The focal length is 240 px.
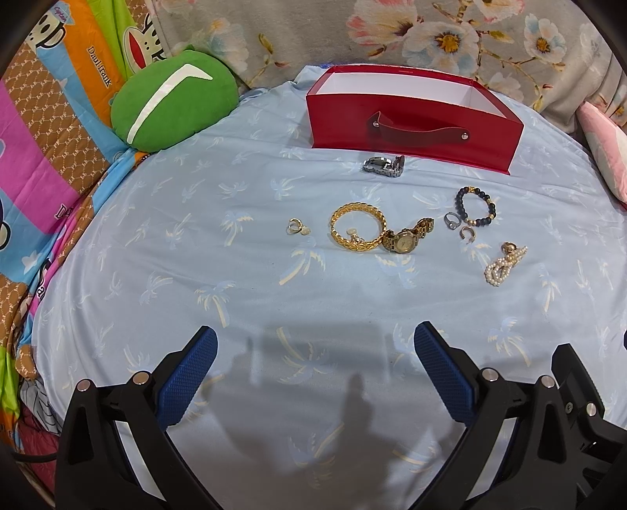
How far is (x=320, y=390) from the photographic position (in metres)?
0.15

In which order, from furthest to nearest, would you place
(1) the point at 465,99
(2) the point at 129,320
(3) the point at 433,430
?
(1) the point at 465,99
(2) the point at 129,320
(3) the point at 433,430

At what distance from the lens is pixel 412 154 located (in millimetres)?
310

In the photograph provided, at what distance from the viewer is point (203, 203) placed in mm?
303

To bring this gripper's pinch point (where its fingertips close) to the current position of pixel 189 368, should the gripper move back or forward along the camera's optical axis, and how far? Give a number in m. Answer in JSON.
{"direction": "back", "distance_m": 0.052}

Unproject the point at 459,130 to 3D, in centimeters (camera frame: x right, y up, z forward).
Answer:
(19.9, 16.9, 25.4)

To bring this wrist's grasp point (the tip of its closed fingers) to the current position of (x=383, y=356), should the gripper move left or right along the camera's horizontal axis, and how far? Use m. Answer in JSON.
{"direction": "right", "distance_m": 0.051}

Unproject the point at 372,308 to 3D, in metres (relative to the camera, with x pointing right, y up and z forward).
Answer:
(0.047, -0.043, 0.186)

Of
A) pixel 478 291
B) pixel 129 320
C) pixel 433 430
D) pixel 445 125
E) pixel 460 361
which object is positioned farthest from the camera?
pixel 445 125

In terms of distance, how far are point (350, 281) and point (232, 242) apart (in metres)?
0.13

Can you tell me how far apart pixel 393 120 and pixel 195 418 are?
1.297 feet

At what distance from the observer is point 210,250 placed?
248 millimetres

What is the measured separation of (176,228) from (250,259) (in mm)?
132

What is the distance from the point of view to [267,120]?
17.55 inches

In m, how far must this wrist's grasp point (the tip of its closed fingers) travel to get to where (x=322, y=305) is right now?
0.06

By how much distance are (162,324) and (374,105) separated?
35.8 cm

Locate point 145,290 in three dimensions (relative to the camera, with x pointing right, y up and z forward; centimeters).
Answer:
(-19.2, -4.1, 22.5)

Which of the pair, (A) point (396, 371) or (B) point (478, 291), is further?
(B) point (478, 291)

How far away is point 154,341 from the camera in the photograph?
0.19 metres

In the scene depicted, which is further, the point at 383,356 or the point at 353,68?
the point at 353,68

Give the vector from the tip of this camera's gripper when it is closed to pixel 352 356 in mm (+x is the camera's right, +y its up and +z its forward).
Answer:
(29, -40, 35)

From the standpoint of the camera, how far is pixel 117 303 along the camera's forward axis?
0.720 feet

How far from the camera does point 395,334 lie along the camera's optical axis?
0.558ft

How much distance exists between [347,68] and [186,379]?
572 millimetres

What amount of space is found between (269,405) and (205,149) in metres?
0.46

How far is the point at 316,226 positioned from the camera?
0.813 ft
